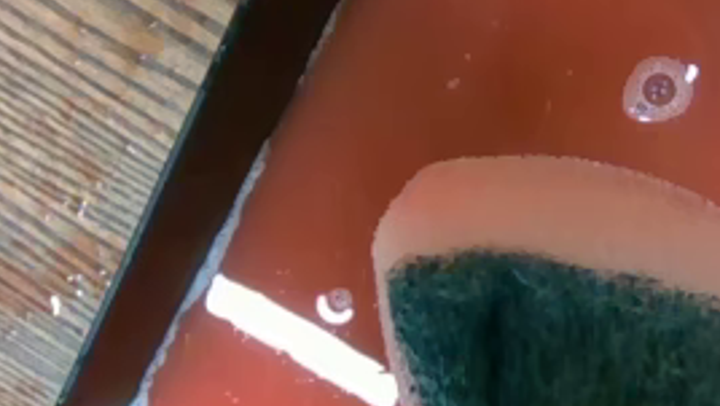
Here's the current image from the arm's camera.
The depth of the spot at pixel 47,194 is 22.8 cm.
The depth of the spot at pixel 546,12 is 17.6 cm.
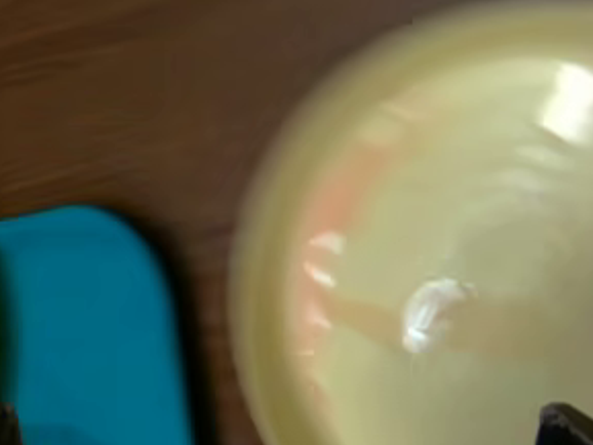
The depth of the spot at pixel 25,136 is 30.2 cm.
The depth of the spot at pixel 540,140 is 19.6 cm.
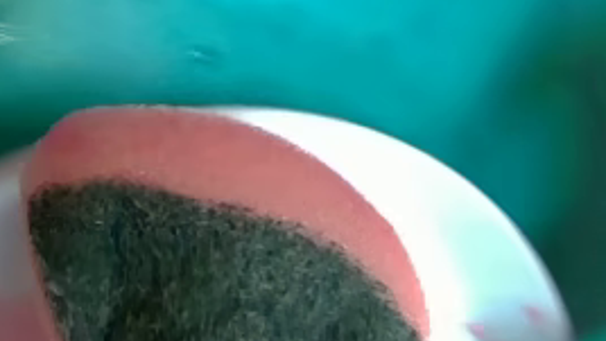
The depth of the spot at pixel 310,59 is 15.0 cm.
The depth of the spot at pixel 543,55 is 17.8 cm.
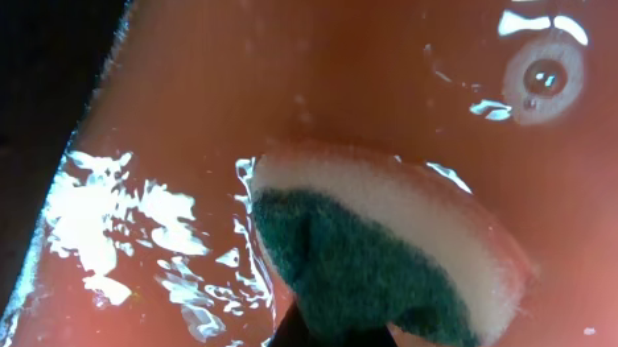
The depth of the spot at pixel 239,206 is 8.6 cm.
The depth of the spot at pixel 577,257 is 7.9 cm.
